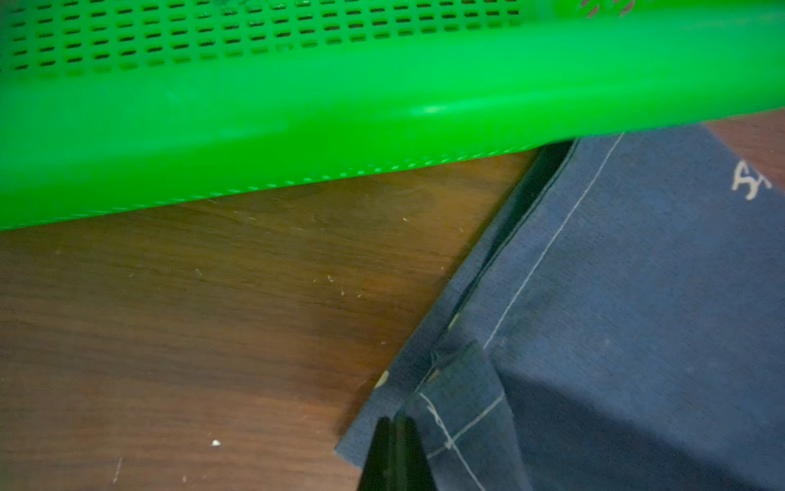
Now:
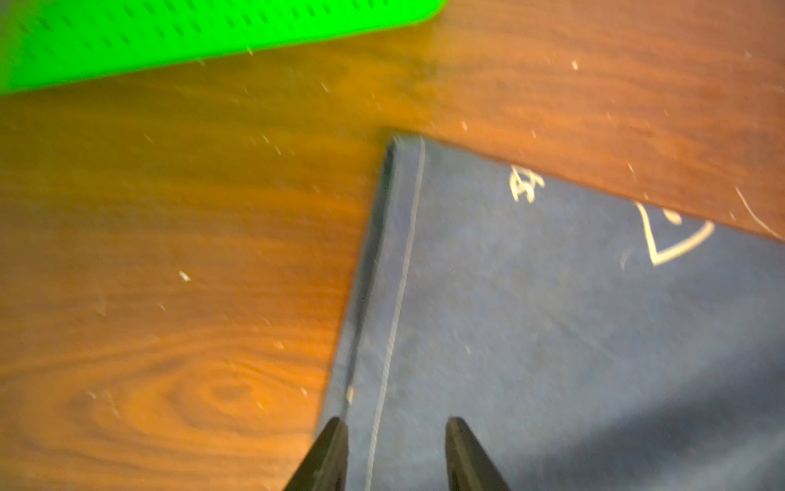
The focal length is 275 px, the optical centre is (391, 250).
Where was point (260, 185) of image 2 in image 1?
[316, 335]
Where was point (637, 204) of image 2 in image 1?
out of view
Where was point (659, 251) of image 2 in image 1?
out of view
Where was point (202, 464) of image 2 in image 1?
out of view
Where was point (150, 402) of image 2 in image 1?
out of view
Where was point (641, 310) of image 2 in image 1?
out of view
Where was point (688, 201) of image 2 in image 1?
out of view
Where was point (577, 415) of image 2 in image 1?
out of view
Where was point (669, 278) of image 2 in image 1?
out of view
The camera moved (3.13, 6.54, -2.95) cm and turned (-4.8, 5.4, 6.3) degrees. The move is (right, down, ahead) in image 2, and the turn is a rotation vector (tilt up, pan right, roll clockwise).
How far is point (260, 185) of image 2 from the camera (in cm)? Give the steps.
Match in image 1: (316, 335)
Lens distortion: small
With the camera's turn undone = (316, 335) rotated by (4.8, -5.4, -6.3) degrees = (298, 322)
Parallax in y = 322 - 185 = 137 px
Pixels from centre = 322 - 250 = 72 px
Depth = (focal length × move down - pixels from centre × move ahead) / parallax = (275 × 6.54 - 72 × (-2.95)) / 137 = (1798.5 - (-212.4)) / 137 = 2010.9 / 137 = 14.7 cm
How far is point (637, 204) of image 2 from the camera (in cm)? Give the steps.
Match in image 1: out of view, so can't triangulate
Depth by eye ≈ 19.3 cm
